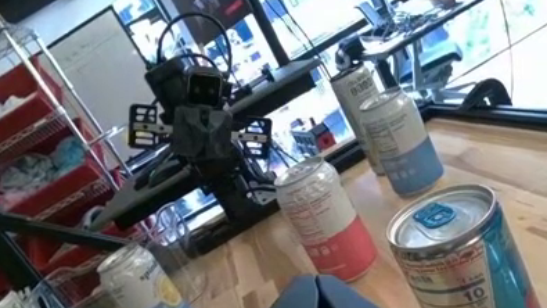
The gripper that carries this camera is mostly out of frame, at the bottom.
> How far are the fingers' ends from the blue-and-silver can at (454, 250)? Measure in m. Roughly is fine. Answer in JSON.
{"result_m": 0.10}
